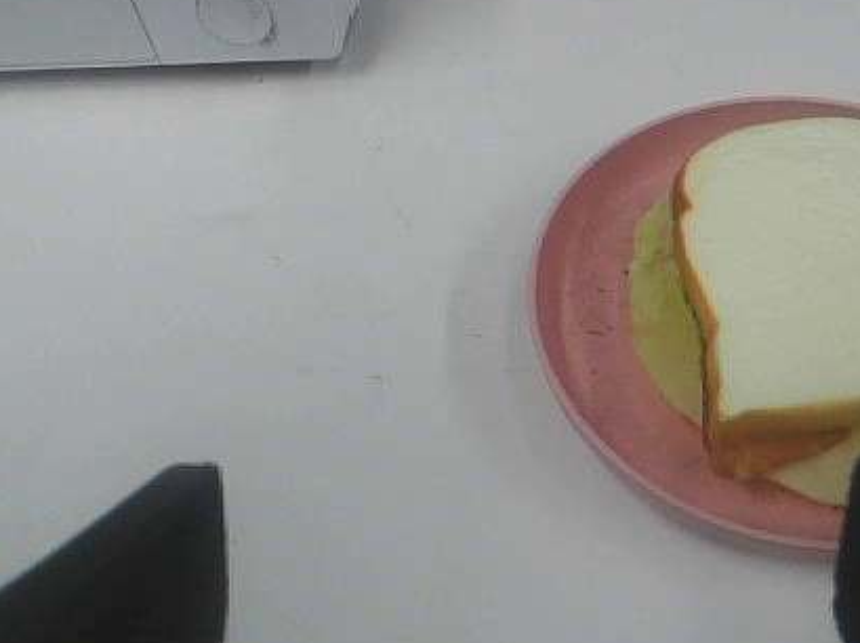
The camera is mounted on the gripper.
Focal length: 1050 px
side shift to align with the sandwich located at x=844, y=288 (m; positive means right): 0.11
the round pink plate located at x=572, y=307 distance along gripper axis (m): 0.28
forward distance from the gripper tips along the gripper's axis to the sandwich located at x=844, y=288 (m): 0.23
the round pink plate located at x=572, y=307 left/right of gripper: right
